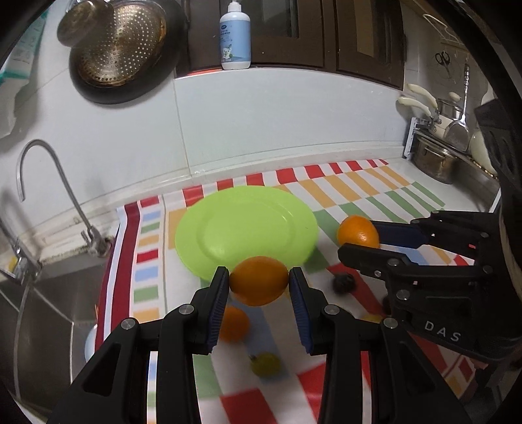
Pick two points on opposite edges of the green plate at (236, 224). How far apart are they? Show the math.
Real span ≈ 21.8 cm
Edge pixels: (175, 241), (315, 219)
Span in the image = √((315 − 175)² + (241 − 219)²) = 142 px
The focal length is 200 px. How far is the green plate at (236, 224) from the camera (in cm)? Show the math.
Distance = focal length × real span ÷ span in the image = 200 × 21.8 ÷ 142 = 30.7 cm
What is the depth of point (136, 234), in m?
0.33
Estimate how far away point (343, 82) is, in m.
0.36
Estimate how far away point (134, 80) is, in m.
0.21
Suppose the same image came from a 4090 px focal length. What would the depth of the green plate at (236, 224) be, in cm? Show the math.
Distance = focal length × real span ÷ span in the image = 4090 × 21.8 ÷ 142 = 627.9 cm
